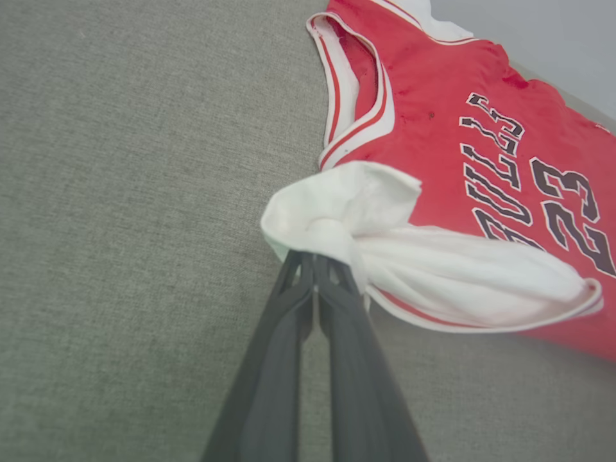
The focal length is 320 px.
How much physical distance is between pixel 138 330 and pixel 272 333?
95 mm

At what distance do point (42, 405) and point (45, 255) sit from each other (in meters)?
0.058

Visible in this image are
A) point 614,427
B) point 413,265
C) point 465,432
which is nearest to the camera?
point 413,265

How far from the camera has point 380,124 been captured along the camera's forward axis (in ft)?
0.679

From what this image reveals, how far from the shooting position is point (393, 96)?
0.235 meters

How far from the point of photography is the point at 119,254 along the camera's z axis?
145 mm

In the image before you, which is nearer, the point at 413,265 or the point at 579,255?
the point at 413,265

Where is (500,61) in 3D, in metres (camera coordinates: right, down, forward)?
(0.197, -0.174, 0.301)

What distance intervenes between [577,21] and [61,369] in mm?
758

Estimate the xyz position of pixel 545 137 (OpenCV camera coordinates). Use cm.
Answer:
(22.9, -9.0, 28.3)

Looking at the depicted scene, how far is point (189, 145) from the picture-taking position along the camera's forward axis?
6.81 inches

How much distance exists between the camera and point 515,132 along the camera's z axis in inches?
10.63

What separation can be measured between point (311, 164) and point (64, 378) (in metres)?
0.150

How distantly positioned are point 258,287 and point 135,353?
5.7cm

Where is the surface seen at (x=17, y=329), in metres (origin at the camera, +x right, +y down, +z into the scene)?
(-0.112, 0.038, 0.126)

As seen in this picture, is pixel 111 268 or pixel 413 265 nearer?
pixel 413 265

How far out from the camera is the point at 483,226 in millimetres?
203

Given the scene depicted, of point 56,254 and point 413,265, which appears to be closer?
point 413,265

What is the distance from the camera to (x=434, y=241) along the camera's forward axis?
0.112 meters

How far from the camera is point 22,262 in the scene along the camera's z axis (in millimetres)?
134

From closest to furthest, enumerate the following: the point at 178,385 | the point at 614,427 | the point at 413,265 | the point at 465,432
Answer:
1. the point at 413,265
2. the point at 178,385
3. the point at 465,432
4. the point at 614,427

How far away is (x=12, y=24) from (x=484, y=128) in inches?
12.94

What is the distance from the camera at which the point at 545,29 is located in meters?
0.488
